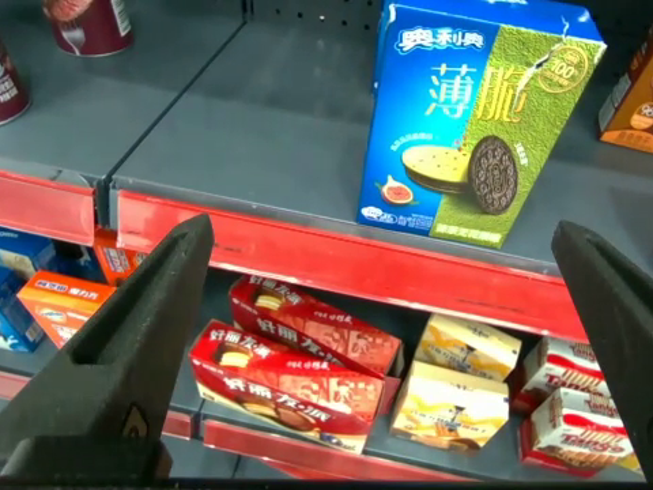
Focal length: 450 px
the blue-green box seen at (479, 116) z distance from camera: 20.1cm
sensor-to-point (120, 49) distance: 40.8cm
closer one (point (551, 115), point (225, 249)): Point (551, 115)
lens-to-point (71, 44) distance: 39.1cm
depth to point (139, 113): 34.6cm
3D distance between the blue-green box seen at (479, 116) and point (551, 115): 3.2cm
